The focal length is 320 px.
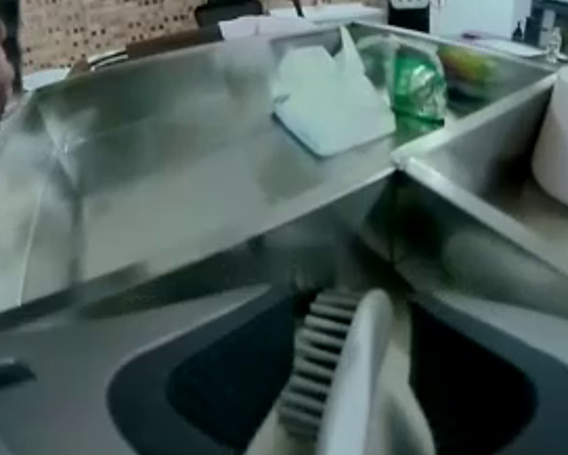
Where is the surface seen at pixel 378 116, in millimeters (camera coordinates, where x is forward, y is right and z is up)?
(292, 92, 108)

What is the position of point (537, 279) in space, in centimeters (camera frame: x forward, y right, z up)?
(9.4, 8.7, -2.4)

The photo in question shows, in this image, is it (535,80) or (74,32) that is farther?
(74,32)

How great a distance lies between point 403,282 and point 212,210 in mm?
153

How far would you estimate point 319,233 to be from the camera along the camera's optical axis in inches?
5.35

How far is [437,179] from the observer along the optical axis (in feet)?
0.413

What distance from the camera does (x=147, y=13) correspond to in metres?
2.721

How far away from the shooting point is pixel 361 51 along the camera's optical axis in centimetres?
31.4

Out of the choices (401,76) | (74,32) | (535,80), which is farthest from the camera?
(74,32)

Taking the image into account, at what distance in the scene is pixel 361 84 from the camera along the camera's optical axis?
28.2cm

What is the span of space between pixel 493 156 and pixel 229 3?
8.274 feet

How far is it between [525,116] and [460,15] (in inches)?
129.80

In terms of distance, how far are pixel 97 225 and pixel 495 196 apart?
0.322 m

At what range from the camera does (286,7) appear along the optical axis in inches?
114.35

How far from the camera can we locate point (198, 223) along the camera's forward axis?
0.825 ft

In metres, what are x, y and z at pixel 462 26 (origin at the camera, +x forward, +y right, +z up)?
(2.374, 1.740, 1.934)

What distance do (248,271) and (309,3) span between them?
12.200 feet

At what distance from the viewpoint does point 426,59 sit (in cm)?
26.1

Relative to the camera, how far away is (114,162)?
0.334 meters

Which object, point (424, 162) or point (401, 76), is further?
point (401, 76)

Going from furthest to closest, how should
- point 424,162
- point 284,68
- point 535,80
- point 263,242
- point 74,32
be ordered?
1. point 74,32
2. point 284,68
3. point 535,80
4. point 424,162
5. point 263,242

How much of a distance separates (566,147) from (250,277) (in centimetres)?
22.1

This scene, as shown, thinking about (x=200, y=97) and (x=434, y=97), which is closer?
(x=434, y=97)
